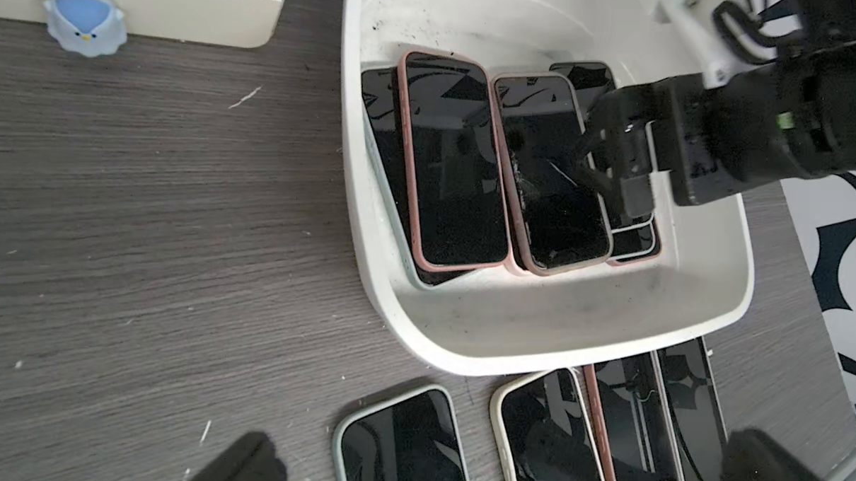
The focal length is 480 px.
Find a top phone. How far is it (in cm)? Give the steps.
Pixel: (460, 232)
Edge pixels: (443, 56), (462, 269)
Apparent size = √((462 − 443)² + (269 − 56)²) = 214 px
Actual size ≈ 14.8 cm
Distance = focal length × actual size / apparent size = 480 × 14.8 / 214 = 33.2 cm
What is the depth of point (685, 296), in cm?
41.5
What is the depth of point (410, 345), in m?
0.22
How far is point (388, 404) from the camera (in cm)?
27.5
